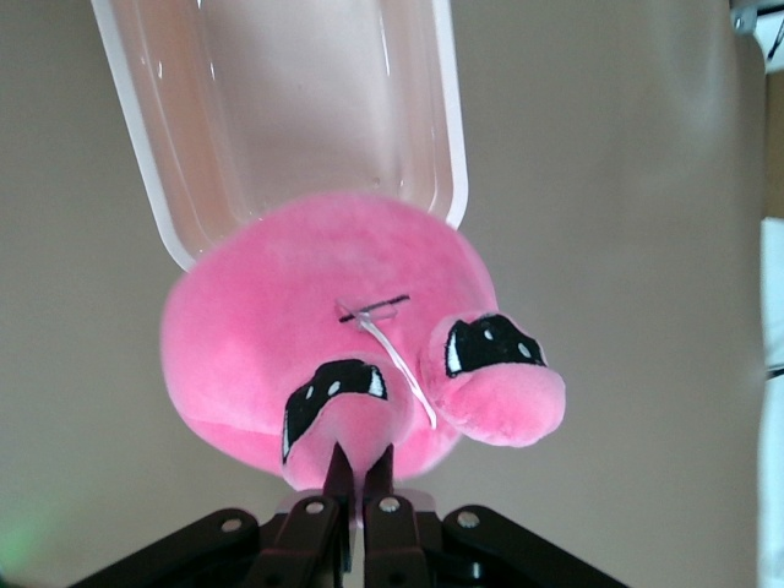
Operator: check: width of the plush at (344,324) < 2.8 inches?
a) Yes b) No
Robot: b) No
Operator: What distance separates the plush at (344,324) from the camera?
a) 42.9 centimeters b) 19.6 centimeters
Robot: b) 19.6 centimeters
